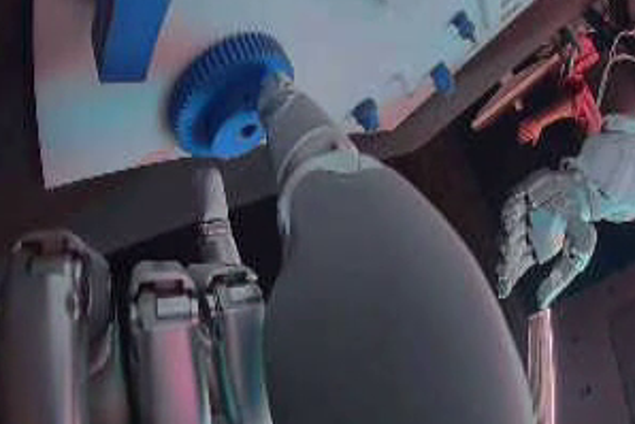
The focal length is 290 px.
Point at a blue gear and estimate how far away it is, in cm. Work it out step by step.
Pixel: (214, 107)
Edges: (198, 154), (256, 33)
Size in the image = sqrt((256 - 198)**2 + (154 - 33)**2) = 134 px
Real size ~ 5.1 cm
Depth = focal length * real size / size in the image = 290 * 5.1 / 134 = 11.0 cm
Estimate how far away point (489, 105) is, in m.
1.297
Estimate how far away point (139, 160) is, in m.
0.136
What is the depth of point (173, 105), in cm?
11.1
